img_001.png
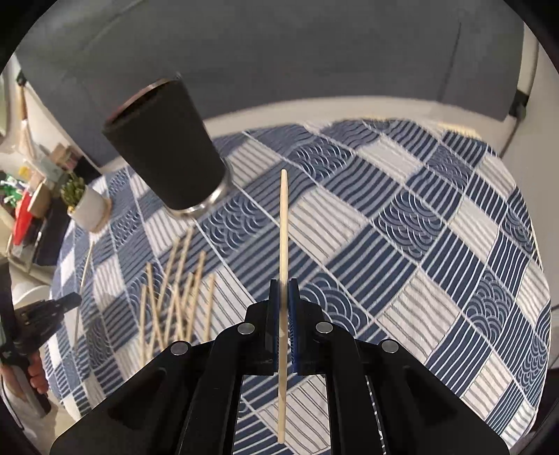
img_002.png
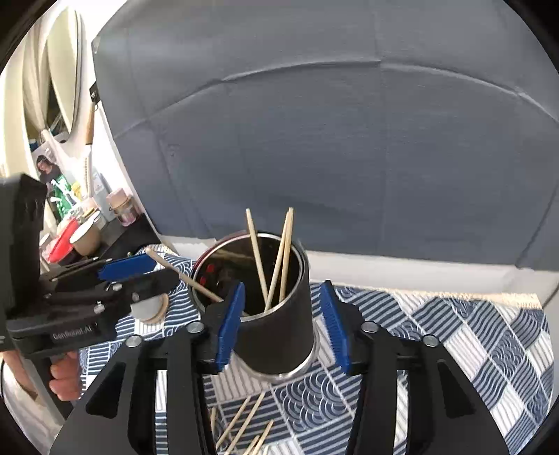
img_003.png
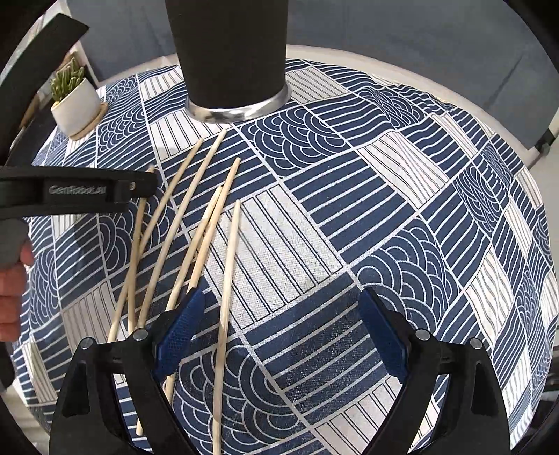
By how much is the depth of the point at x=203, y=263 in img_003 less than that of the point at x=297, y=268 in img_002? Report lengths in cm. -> 6.3cm
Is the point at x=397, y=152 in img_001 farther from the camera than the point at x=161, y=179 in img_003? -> Yes
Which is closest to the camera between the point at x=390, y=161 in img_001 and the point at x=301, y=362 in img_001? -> The point at x=301, y=362 in img_001
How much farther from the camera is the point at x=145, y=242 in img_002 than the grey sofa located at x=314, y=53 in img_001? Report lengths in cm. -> 28.7cm
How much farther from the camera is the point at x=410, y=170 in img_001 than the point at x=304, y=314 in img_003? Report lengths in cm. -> 12.6cm
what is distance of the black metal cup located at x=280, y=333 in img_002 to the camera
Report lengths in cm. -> 16.2cm
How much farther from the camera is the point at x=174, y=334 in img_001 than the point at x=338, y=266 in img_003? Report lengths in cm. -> 7.7cm
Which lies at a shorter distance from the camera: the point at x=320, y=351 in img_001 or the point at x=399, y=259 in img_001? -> The point at x=320, y=351 in img_001
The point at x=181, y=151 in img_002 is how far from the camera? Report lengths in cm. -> 34.6cm
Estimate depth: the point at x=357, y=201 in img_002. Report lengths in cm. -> 29.7cm
